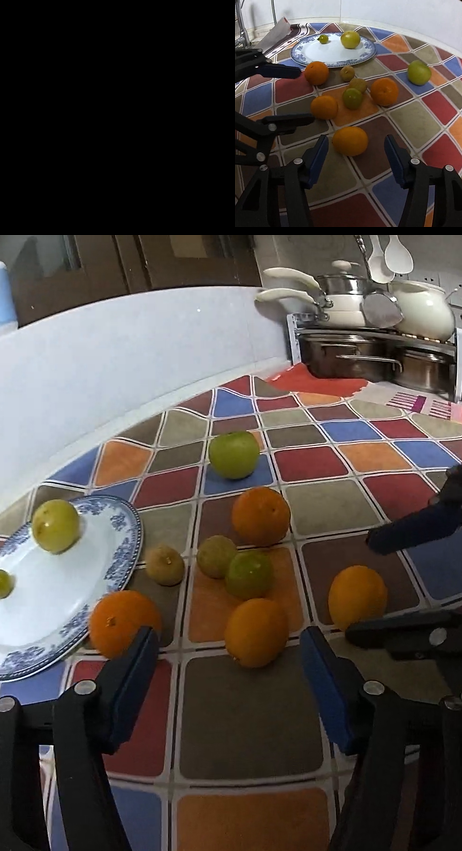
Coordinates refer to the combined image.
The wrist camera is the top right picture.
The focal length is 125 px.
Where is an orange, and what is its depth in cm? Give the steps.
Position in the image: (324, 107)
Opposite edges: (310, 106), (338, 108)
Apparent size = sqrt((338 - 310)**2 + (108 - 106)**2) = 28 px
Real size ~ 3.6 cm
Depth = focal length * real size / apparent size = 125 * 3.6 / 28 = 16.1 cm
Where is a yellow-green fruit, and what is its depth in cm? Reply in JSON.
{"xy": [350, 39], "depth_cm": 27.1}
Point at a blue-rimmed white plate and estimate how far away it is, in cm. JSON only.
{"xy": [368, 53], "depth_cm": 27.0}
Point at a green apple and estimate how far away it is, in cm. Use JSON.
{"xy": [419, 72], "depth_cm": 20.3}
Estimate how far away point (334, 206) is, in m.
0.093
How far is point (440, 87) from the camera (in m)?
0.233
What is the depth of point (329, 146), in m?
0.138
